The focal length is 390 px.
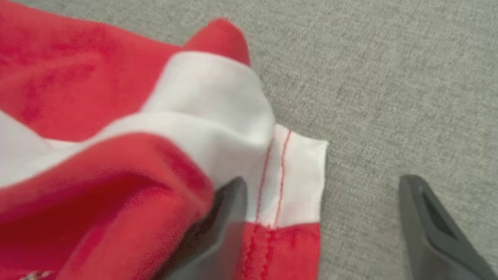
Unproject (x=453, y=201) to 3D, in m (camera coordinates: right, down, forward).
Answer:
(0.053, 0.016, 0.094)

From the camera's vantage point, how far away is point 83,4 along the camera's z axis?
165 mm

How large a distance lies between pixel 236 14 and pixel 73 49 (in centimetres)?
5.8

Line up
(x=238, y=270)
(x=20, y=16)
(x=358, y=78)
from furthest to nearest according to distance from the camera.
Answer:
(x=20, y=16) > (x=358, y=78) > (x=238, y=270)

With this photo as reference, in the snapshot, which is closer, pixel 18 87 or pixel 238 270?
pixel 238 270

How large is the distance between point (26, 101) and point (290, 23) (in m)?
0.09

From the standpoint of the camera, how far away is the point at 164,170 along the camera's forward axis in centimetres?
7.2

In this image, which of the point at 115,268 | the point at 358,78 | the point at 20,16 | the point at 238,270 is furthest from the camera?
the point at 20,16

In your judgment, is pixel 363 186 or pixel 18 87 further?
pixel 18 87

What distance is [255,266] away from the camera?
9.1cm

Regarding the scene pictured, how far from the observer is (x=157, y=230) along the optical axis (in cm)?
7.0

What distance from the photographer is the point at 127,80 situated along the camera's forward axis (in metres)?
0.13

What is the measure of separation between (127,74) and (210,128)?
0.06 m

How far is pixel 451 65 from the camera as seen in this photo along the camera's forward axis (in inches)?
4.80

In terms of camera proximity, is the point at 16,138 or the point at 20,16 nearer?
the point at 16,138

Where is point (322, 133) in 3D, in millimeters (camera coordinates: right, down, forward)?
(22, -2, 112)

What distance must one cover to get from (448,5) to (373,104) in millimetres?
61

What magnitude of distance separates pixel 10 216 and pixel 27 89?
6.0cm

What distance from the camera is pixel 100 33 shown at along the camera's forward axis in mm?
140

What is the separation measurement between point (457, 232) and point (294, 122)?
56 mm

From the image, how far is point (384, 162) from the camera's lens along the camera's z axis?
0.10m

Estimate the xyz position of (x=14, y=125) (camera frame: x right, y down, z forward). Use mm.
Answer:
(-60, -4, 109)

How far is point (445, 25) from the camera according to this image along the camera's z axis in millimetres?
134
